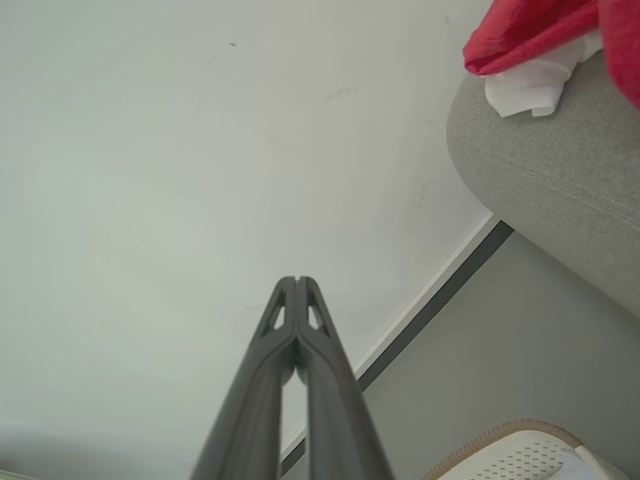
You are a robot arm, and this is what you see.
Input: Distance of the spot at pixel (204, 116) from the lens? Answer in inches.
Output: Approx. 19.5 in
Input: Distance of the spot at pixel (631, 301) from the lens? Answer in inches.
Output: Approx. 9.1 in
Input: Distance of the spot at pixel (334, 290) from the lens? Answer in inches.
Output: Approx. 26.0 in
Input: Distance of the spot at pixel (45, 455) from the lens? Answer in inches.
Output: Approx. 31.4 in
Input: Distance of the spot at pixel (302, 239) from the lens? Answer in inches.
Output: Approx. 23.8 in
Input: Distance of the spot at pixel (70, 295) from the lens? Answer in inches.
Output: Approx. 23.5 in
